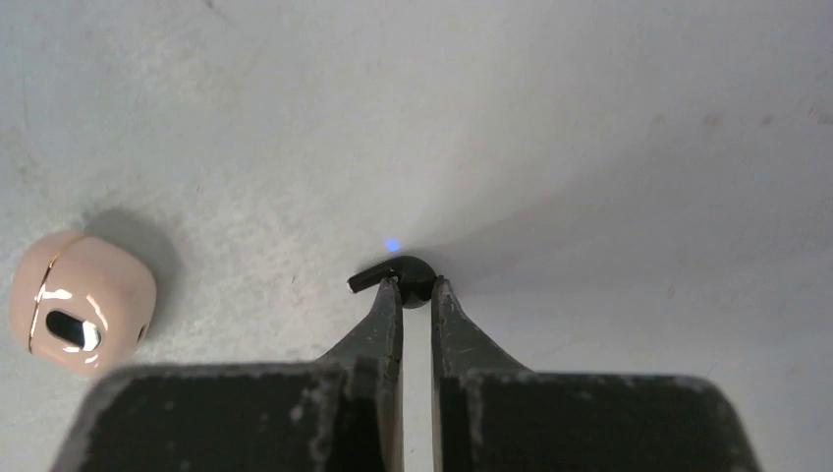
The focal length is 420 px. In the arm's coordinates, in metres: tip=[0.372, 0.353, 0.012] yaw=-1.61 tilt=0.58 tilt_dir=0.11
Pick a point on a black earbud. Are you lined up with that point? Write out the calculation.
Black earbud: pixel (403, 270)
Where the gripper would land: (418, 283)
Offset right in the picture ~ -0.005 m
Offset up in the picture ~ 0.006 m
Picture right, in the arm's axes = (cos(yaw), sin(yaw)) = (cos(-1.61), sin(-1.61)) = (-0.039, -0.999)
Picture up, in the arm's axes = (-sin(yaw), cos(yaw)) = (0.999, -0.039)
Move = offset right * picture right + offset up * picture up = -0.005 * (-0.039, -0.999) + 0.006 * (0.999, -0.039) = (0.006, 0.005) m
New position = tip + move = (0.372, 0.353) + (0.006, 0.005) = (0.378, 0.358) m
Distance to move = sqrt(0.006**2 + 0.005**2) = 0.008 m
Lined up (within 0.02 m)? 0.008 < 0.02, so yes
